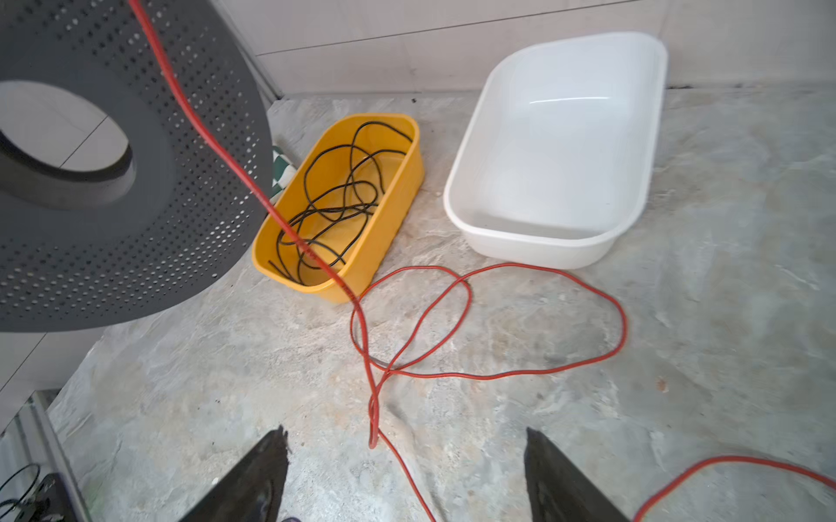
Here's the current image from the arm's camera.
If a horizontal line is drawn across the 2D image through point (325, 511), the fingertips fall above it.
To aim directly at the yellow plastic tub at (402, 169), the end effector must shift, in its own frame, up.
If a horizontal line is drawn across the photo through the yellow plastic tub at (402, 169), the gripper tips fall below it.
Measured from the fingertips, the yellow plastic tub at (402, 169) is 29.0 cm away.
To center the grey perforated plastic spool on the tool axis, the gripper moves 16.9 cm to the left and 2.1 cm up.
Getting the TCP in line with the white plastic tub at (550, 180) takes 17.0 cm to the right and 3.4 cm up.
